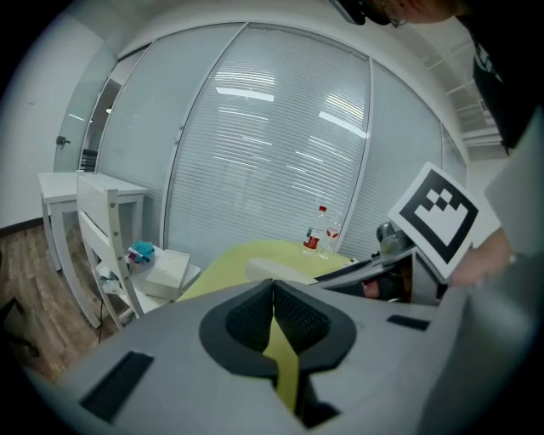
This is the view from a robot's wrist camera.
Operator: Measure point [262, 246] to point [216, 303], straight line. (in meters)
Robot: 0.464 m
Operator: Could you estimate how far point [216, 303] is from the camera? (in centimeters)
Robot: 6.2 cm
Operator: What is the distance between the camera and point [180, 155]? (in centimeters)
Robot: 64.9 cm
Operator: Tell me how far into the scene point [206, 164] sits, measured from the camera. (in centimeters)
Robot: 66.9 cm
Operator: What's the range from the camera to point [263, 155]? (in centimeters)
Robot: 67.2 cm
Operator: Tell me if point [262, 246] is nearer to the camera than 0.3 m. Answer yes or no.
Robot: No
